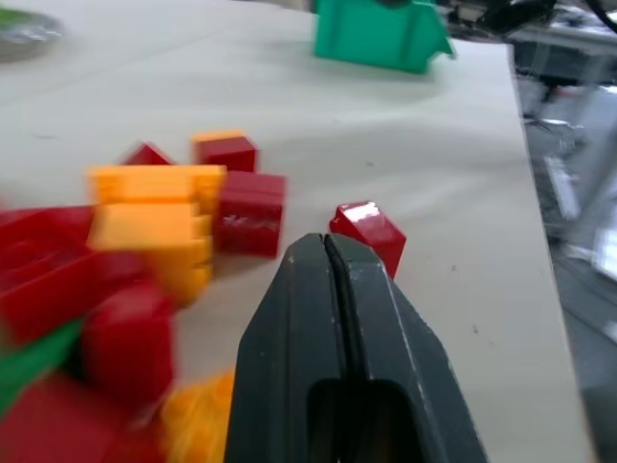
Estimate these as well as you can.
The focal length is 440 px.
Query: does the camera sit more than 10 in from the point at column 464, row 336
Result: No
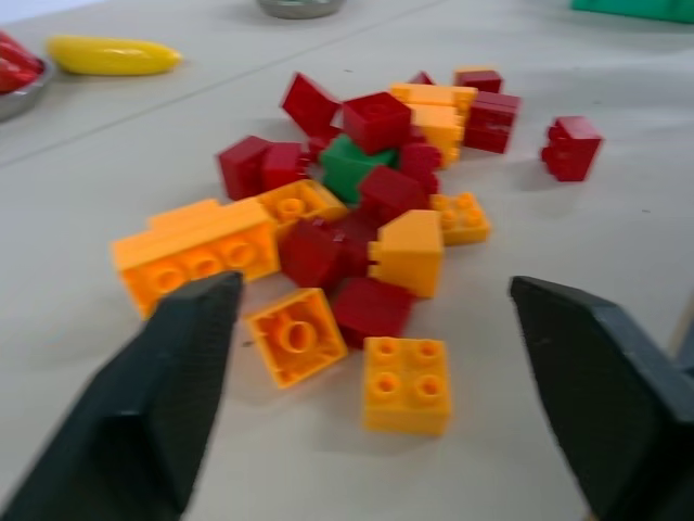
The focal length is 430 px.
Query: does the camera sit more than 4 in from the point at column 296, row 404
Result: Yes
